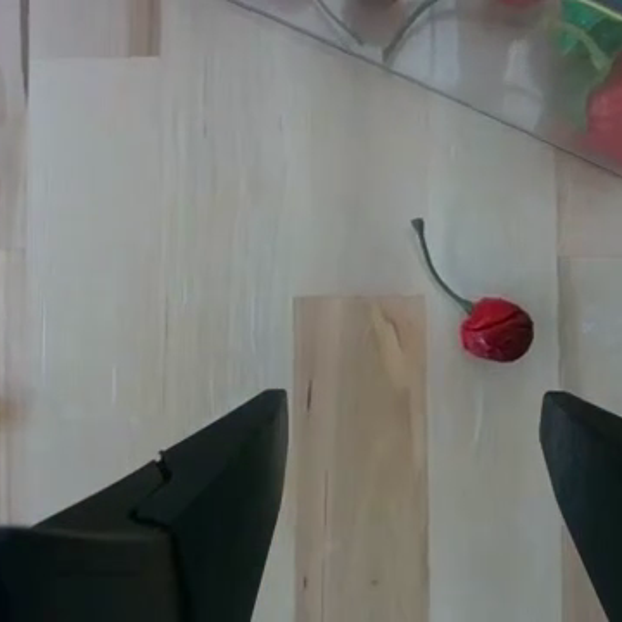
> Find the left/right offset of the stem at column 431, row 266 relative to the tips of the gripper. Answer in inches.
Right: 0.4 in
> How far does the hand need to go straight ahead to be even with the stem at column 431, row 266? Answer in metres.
0.080 m
